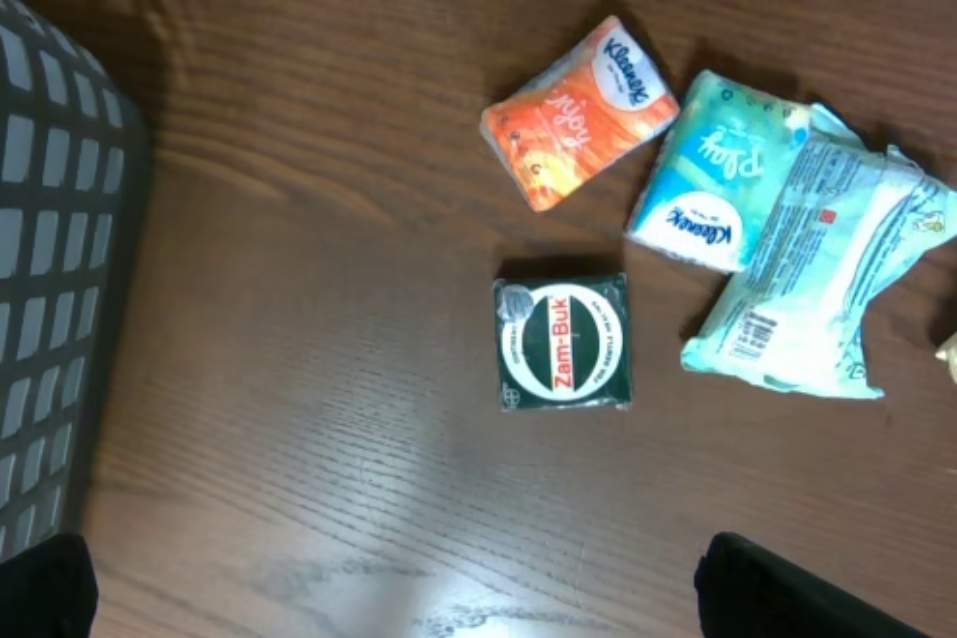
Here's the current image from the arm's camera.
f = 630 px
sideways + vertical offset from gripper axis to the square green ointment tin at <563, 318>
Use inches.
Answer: right by 3.2, then down by 1.8
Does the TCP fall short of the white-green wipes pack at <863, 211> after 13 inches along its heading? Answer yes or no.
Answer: no
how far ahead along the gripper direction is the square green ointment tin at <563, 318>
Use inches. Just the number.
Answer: 7.9
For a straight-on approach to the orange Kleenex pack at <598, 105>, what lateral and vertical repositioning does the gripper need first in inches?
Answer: right by 3.5, then up by 1.9
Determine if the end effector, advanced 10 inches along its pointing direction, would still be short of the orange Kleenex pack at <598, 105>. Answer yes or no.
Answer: no
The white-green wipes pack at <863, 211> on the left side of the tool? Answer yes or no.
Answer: no
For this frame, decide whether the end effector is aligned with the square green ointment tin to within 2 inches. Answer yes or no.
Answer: no
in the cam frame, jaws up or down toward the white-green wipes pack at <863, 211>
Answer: up
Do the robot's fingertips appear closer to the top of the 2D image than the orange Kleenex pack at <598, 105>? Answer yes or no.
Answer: no
